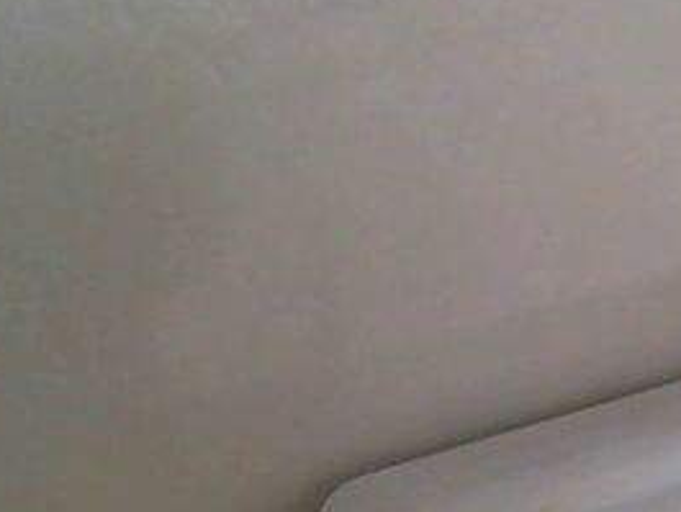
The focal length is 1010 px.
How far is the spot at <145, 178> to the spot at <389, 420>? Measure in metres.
0.029
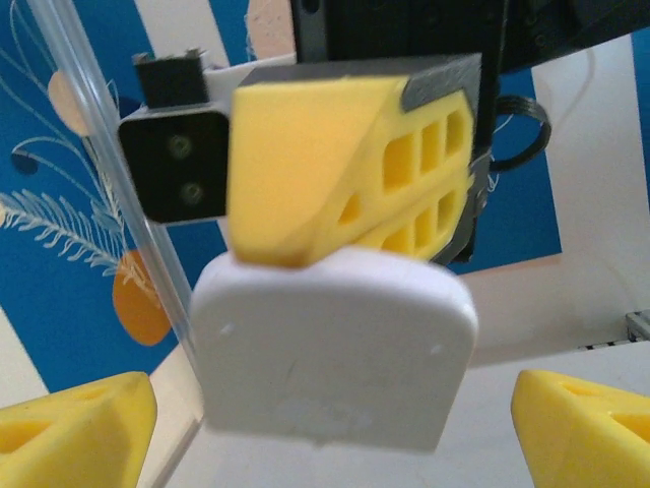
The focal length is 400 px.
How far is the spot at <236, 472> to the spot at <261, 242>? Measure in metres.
0.599
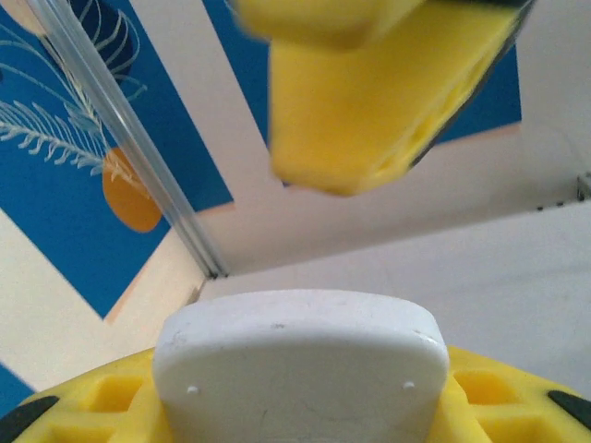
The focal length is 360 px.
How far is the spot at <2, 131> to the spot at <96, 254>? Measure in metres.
0.209
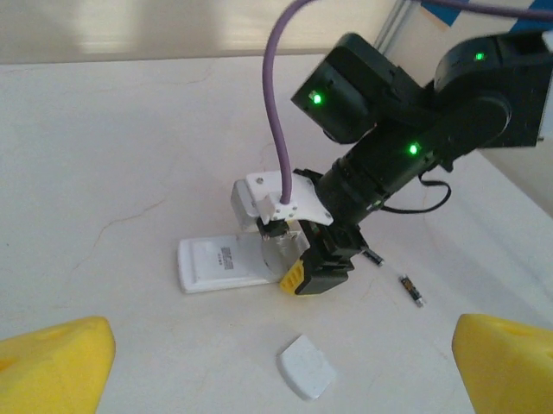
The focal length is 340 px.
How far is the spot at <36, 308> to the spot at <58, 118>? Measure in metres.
0.247
